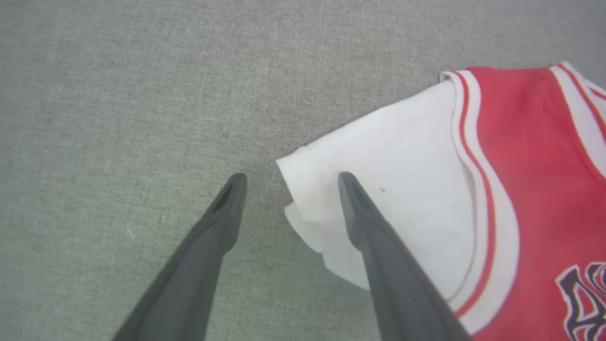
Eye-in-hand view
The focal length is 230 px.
Q: Quick one: depth of the white sleeve cuff seen at column 307, row 199 in cm? Answer in a sentence.
A: The z-distance from the camera to the white sleeve cuff seen at column 307, row 199 is 12.4 cm.
Q: What's the camera depth reading for the point at column 60, row 303 in cm? Answer in a sentence.
A: In camera coordinates, the point at column 60, row 303 has a depth of 10.8 cm.
Q: Depth check: is the point at column 545, row 17 in front of the point at column 69, row 99 from the camera's point of view? (yes/no)
A: no
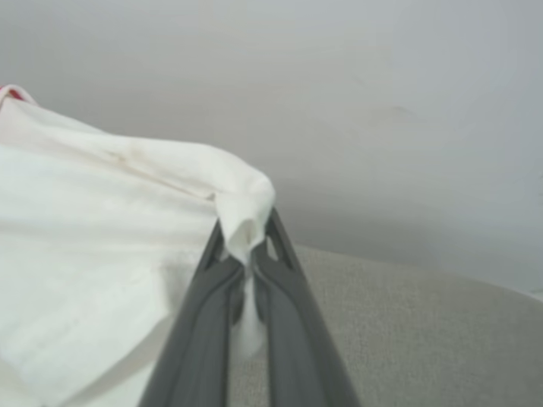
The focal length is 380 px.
Q: Quick one: depth of the pale wall seen at column 445, row 36 in cm? Answer in a sentence.
A: The z-distance from the camera to the pale wall seen at column 445, row 36 is 33.9 cm.
Q: What's the camera depth reading for the point at column 52, row 14 in cm? Answer in a sentence.
A: In camera coordinates, the point at column 52, row 14 has a depth of 34.5 cm.
Q: Depth check: is the point at column 451, row 86 in front of the point at column 165, row 116 from the camera's point of view? (yes/no)
A: yes
